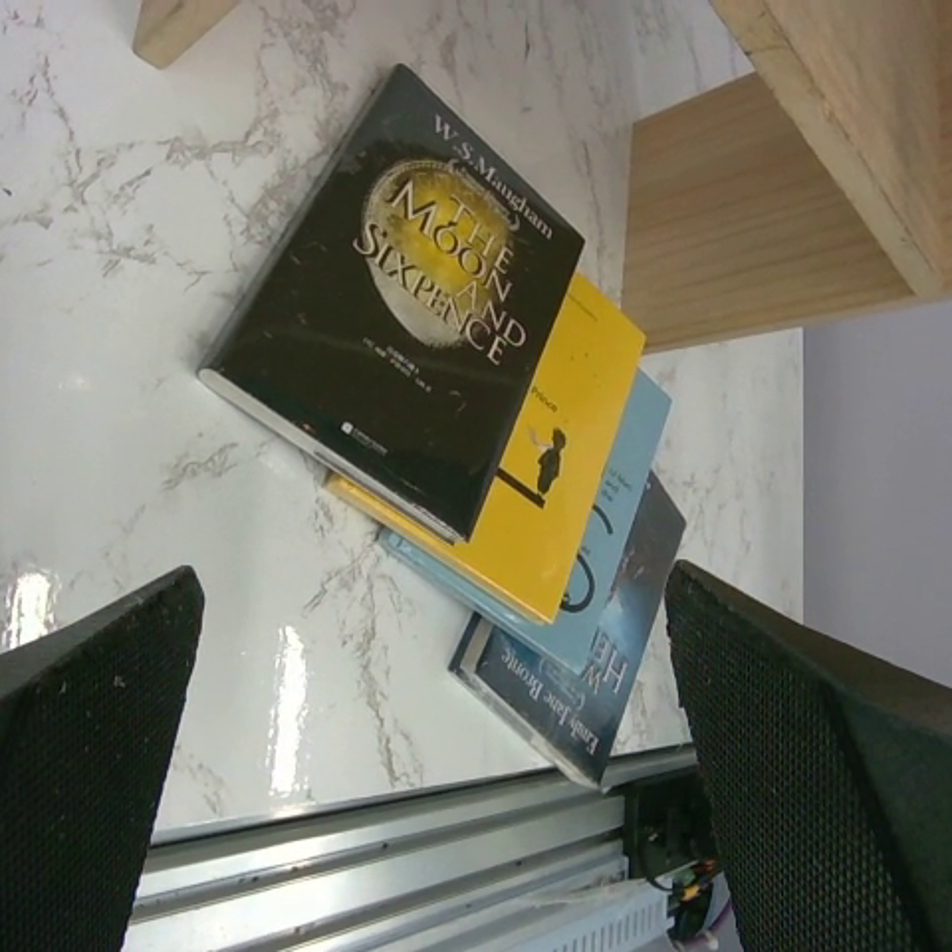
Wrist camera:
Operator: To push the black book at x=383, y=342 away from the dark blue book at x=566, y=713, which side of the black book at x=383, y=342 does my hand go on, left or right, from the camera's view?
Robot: Right
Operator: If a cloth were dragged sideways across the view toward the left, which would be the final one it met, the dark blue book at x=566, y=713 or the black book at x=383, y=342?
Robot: The black book
